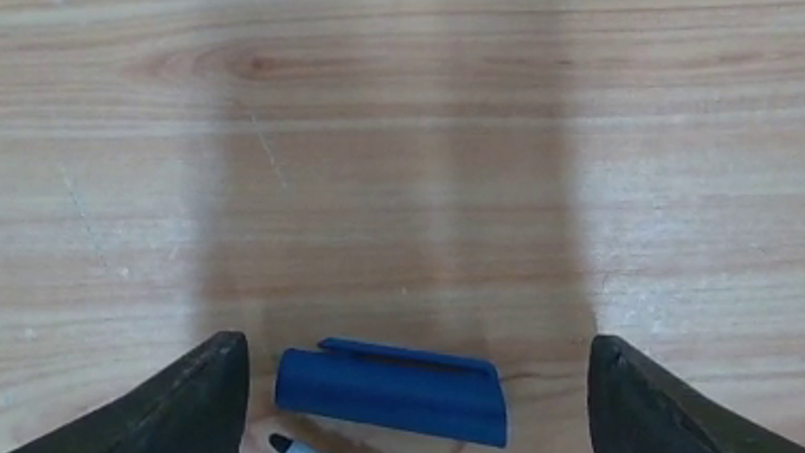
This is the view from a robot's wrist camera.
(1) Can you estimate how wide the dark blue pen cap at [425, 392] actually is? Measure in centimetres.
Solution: Close to 1.4 centimetres.
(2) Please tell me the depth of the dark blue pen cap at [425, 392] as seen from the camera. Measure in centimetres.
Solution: 14.7 centimetres from the camera.
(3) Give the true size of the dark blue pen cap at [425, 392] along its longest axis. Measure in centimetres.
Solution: It measures roughly 4.1 centimetres.
